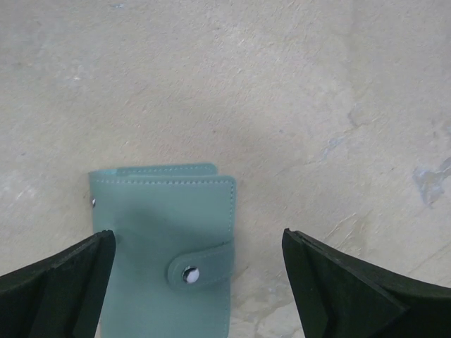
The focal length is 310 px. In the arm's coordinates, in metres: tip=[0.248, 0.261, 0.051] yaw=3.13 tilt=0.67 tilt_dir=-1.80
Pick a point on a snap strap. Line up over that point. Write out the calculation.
Snap strap: at (200, 269)
Spot straight below the gripper: (190, 234)
Error right in the image ≈ 0.006 m
Error up in the image ≈ -0.020 m
Image right, in the arm's axes = (cos(yaw), sin(yaw)) = (cos(3.13), sin(3.13)) = (-1.000, 0.012)
Image up, in the arm's axes = (-sin(yaw), cos(yaw)) = (-0.012, -1.000)
Move = error right × image right + error up × image up = 0.006 × (-1.000, 0.012) + (-0.020) × (-0.012, -1.000) = (-0.006, 0.020) m
Target = tip + move = (0.248, 0.261) + (-0.006, 0.020) = (0.242, 0.281) m
Length of the move = √((-0.006)² + 0.020²) = 0.021 m
Lined up to begin with (within 0.02 m)? 0.021 ≥ 0.02, so no
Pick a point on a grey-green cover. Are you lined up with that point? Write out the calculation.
Grey-green cover: at (165, 204)
Spot straight below the gripper: (190, 234)
Error right in the image ≈ -0.013 m
Error up in the image ≈ 0.018 m
Image right, in the arm's axes = (cos(yaw), sin(yaw)) = (cos(3.13), sin(3.13)) = (-1.000, 0.012)
Image up, in the arm's axes = (-sin(yaw), cos(yaw)) = (-0.012, -1.000)
Move = error right × image right + error up × image up = -0.013 × (-1.000, 0.012) + 0.018 × (-0.012, -1.000) = (0.013, -0.018) m
Target = tip + move = (0.248, 0.261) + (0.013, -0.018) = (0.261, 0.243) m
Length of the move = √(0.013² + (-0.018)²) = 0.022 m
Lined up (within 0.02 m)? 0.022 ≥ 0.02, so no
